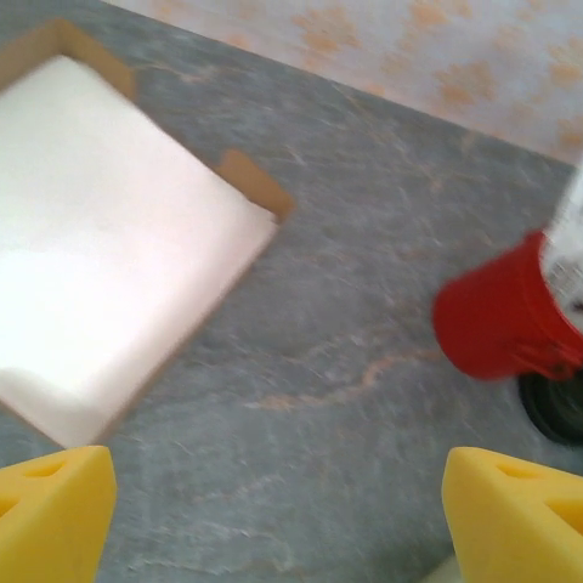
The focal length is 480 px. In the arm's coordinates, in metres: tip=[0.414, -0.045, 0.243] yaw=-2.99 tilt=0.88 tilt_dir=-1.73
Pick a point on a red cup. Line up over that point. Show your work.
Red cup: pixel (501, 324)
Spot straight below the gripper: (158, 477)
Offset right in the picture ≈ 0.217 m
Offset up in the picture ≈ 0.096 m
Picture right, in the arm's axes = (cos(yaw), sin(yaw)) = (cos(-2.99), sin(-2.99)) = (-0.989, -0.151)
Picture up, in the arm's axes = (-sin(yaw), cos(yaw)) = (0.151, -0.989)
Move = offset right * picture right + offset up * picture up = 0.217 * (-0.989, -0.151) + 0.096 * (0.151, -0.989) = (-0.200, -0.128) m
Goal = tip + move = (0.414, -0.045) + (-0.200, -0.128) = (0.214, -0.173) m
Length of the move = sqrt((-0.200)^2 + (-0.128)^2) = 0.237 m
Already lined up (within 0.02 m)? 0.237 >= 0.02, so no
